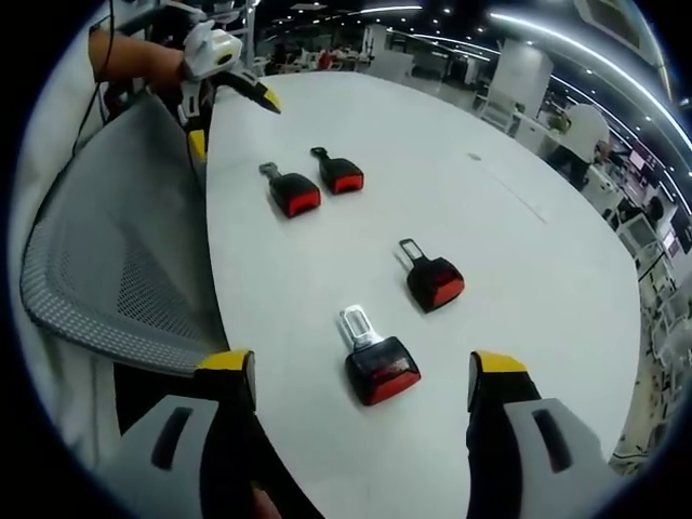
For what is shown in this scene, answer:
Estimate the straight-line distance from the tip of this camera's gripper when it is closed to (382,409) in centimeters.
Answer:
7.8

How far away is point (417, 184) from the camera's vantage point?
39.0 centimetres

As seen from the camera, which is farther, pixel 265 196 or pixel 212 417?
pixel 265 196

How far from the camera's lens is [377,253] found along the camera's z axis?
274 mm

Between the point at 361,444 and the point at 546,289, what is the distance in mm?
354

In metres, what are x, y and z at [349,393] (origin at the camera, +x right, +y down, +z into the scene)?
(-0.003, 0.113, 0.171)

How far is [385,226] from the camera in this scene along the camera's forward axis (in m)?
0.306

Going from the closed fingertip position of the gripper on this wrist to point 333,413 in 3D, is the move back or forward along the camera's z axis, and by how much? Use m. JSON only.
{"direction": "forward", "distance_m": 0.032}

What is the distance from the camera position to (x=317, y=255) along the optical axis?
0.261 meters

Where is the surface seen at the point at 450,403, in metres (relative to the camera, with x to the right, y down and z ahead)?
(0.091, 0.134, 0.169)

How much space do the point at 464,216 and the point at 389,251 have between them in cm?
17.3

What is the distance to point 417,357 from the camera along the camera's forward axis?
7.78 inches

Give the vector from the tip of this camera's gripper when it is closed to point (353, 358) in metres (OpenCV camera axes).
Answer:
(-0.004, 0.017, 0.047)

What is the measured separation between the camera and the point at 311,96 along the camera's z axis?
0.705 metres

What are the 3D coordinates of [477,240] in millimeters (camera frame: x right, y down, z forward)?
(192, -29, 317)

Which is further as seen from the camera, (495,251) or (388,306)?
(495,251)

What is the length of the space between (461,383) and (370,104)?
0.837 metres

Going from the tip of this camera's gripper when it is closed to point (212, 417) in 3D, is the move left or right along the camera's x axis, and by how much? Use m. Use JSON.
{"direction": "left", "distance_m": 0.042}

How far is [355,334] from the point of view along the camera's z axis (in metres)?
0.206

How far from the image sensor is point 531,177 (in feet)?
1.899

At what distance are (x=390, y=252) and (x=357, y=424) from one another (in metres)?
0.195

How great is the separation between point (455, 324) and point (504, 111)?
11.552 ft

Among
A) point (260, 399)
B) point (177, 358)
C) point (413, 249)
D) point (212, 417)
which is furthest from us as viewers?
point (413, 249)

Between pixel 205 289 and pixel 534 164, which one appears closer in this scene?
pixel 205 289

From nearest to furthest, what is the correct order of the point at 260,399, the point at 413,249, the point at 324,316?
the point at 260,399
the point at 324,316
the point at 413,249

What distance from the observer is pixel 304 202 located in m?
0.287

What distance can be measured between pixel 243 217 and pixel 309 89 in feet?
2.881
